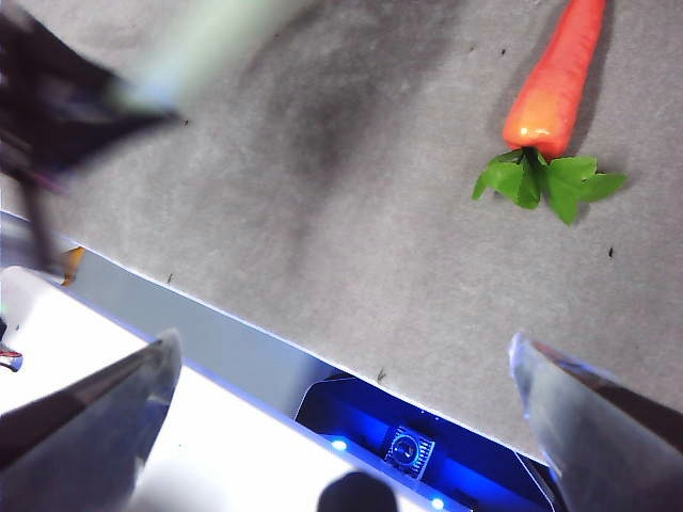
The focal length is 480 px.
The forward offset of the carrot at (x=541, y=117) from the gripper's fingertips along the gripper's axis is 18.6 centimetres.
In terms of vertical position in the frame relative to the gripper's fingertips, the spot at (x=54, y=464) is further down.
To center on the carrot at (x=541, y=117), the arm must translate right.
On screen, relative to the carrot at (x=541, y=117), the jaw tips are lower.
